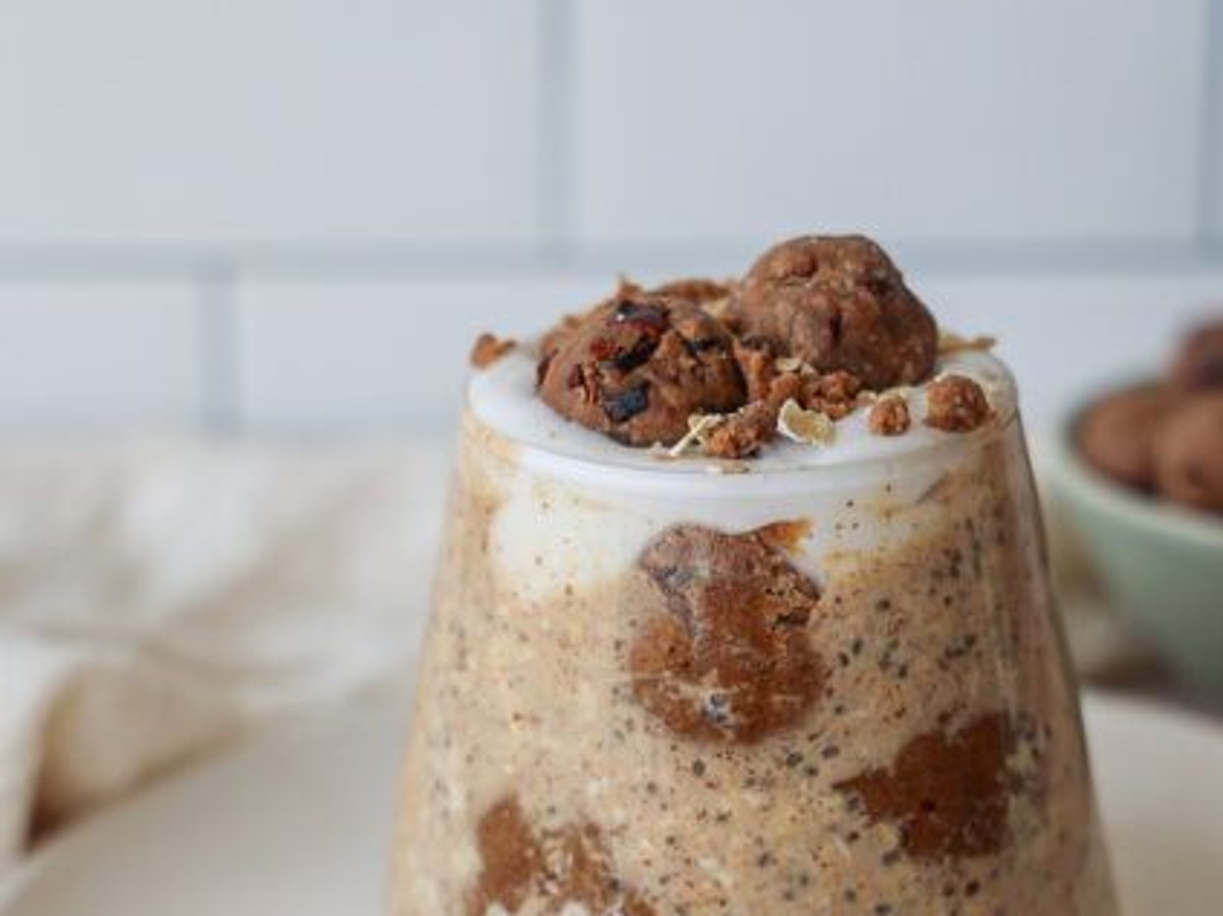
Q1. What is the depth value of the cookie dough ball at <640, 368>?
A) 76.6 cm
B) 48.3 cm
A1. B)

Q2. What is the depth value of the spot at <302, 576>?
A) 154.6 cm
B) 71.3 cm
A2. B)

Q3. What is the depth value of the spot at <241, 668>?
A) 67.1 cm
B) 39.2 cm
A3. A)

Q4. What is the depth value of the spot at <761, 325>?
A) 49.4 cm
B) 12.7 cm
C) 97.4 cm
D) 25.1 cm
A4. A)

